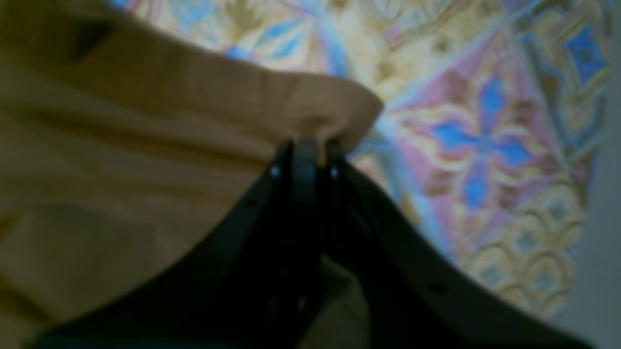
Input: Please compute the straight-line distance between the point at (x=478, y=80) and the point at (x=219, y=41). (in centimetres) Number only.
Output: 12.0
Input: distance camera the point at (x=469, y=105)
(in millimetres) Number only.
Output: 141
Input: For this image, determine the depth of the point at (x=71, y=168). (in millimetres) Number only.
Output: 106
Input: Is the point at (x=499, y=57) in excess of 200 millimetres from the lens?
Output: nope
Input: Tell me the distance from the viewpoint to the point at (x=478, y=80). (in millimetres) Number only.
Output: 141
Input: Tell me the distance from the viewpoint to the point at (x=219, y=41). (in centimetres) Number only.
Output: 11.5
